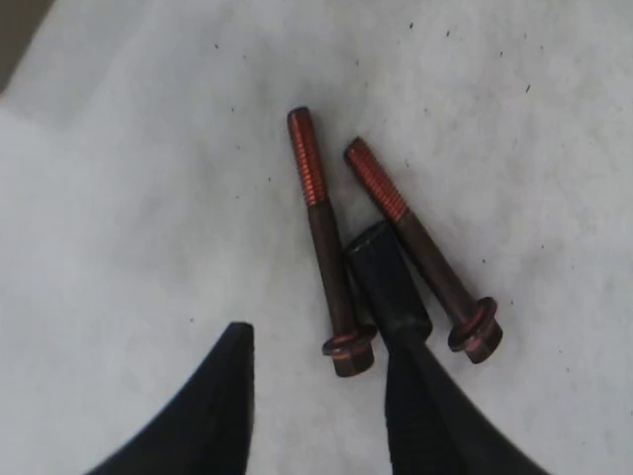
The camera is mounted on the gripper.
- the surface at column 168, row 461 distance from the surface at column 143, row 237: 136 millimetres
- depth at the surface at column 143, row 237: 195 millimetres
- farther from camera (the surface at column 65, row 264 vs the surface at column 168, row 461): The surface at column 65, row 264
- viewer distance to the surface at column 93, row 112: 190 millimetres
